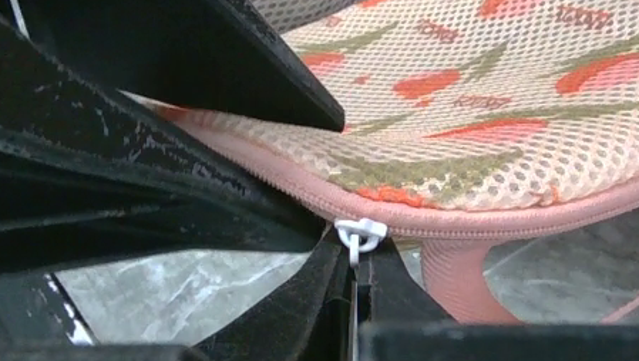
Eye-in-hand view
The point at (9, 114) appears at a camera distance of 88 millimeters.
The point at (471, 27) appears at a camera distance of 205 millimeters.
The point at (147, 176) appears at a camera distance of 109 millimeters.
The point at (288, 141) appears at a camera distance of 135 millimeters.
